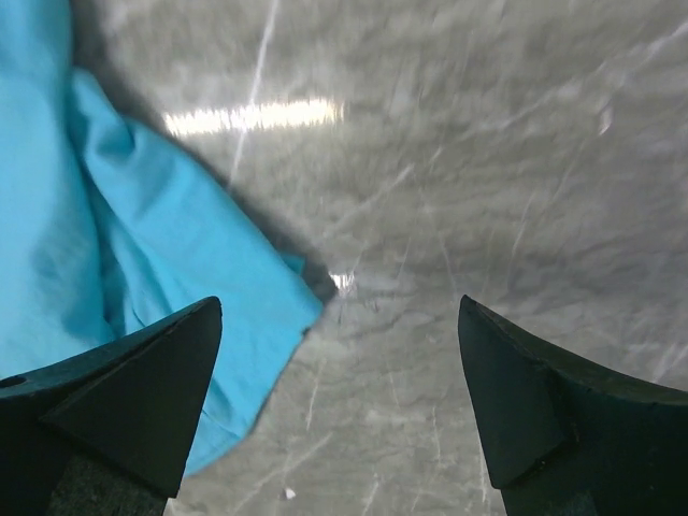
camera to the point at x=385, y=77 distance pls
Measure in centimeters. 19.0 centimeters.
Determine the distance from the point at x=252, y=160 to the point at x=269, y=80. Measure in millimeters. 39 millimeters.
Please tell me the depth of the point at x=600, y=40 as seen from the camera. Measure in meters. 0.171 meters.
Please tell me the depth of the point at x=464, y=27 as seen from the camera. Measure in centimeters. 18.0 centimeters.
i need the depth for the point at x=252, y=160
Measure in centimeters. 21.1 centimeters.
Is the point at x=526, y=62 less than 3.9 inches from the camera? No.
